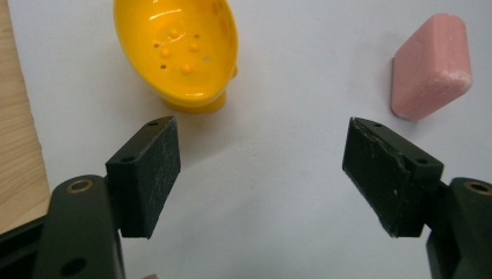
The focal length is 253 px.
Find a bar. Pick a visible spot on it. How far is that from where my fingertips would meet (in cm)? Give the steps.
Where the fingertips would meet: pixel (257, 128), depth ≈ 10.8 cm
Bar: pixel (433, 65), depth ≈ 18.3 cm
Ahead = object depth − fingertip depth = 18.3 − 10.8 = 7.5 cm
Right of the fingertips ≈ 13.2 cm
Down from the fingertips ≈ -4.9 cm
Distance = √(ahead² + right² + down²) = √(7.5² + 13.2² + (-4.9)²) = 16.0 cm
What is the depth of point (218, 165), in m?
0.18
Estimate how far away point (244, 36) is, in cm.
23.4
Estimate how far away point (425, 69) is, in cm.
18.8
